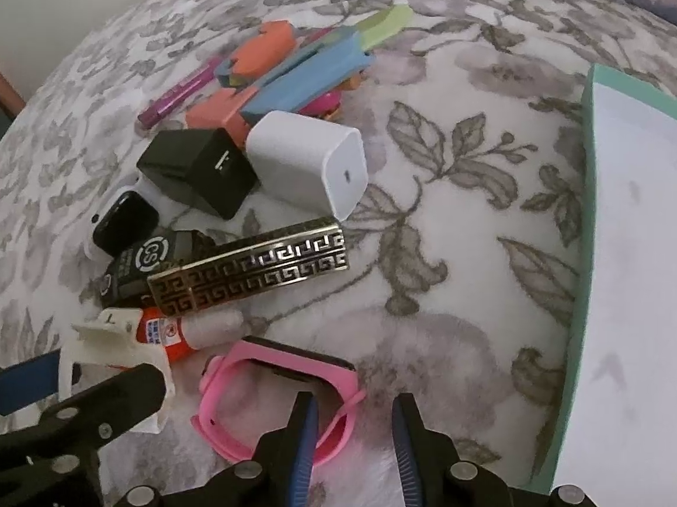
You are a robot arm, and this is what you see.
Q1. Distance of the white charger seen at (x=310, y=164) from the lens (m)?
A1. roughly 0.125 m

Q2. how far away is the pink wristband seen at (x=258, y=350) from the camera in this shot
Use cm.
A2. roughly 13.0 cm

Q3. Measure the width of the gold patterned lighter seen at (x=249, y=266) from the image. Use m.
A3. roughly 0.022 m

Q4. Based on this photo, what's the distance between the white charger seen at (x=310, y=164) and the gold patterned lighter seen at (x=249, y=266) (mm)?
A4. roughly 45 mm

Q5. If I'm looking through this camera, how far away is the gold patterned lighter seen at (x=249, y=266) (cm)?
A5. roughly 13.2 cm

